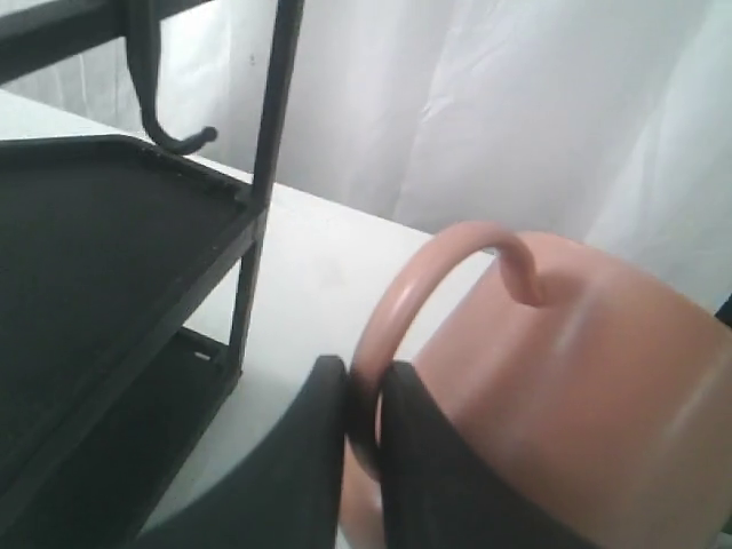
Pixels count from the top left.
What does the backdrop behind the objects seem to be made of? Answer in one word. Fabric
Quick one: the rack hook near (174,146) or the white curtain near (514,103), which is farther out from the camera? Given the white curtain near (514,103) and the rack hook near (174,146), the farther one from the lens is the white curtain.
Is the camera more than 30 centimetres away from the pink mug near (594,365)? no
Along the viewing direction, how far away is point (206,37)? The estimated depth of point (206,37) from the camera is 66.9 centimetres.
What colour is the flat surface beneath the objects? White
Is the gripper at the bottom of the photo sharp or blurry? Blurry
